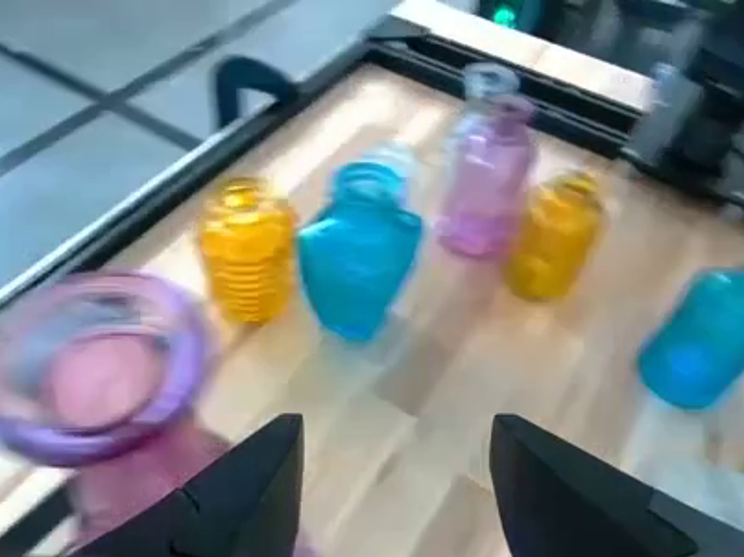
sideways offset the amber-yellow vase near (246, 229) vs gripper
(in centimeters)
Left: 8.0 centimeters.

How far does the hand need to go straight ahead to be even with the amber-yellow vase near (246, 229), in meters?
0.298 meters.

